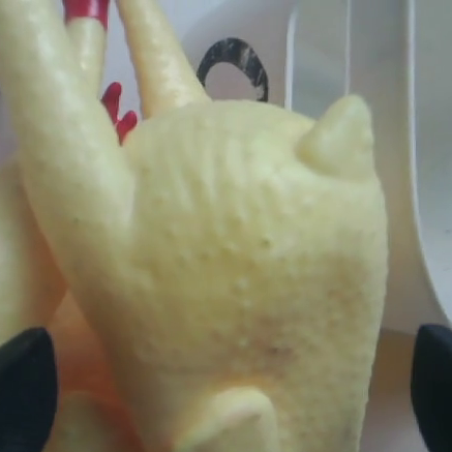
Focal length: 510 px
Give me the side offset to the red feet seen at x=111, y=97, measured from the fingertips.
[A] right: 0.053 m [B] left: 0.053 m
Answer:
[B] left: 0.053 m
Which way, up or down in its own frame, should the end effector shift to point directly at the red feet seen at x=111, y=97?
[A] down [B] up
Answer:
[B] up
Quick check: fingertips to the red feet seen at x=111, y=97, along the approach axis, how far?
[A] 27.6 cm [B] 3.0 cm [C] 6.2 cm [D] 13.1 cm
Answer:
[D] 13.1 cm
